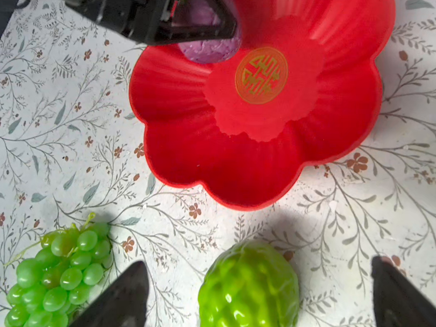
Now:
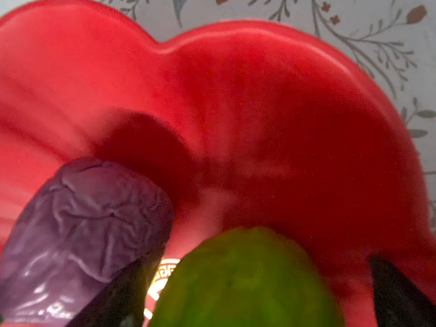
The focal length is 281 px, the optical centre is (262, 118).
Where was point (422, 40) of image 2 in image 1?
out of view
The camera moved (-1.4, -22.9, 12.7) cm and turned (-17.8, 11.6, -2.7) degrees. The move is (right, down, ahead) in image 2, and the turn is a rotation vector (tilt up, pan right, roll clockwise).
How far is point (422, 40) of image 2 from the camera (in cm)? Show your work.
Same point in image 1: out of view, so can't triangulate
Depth ≈ 11.6 cm
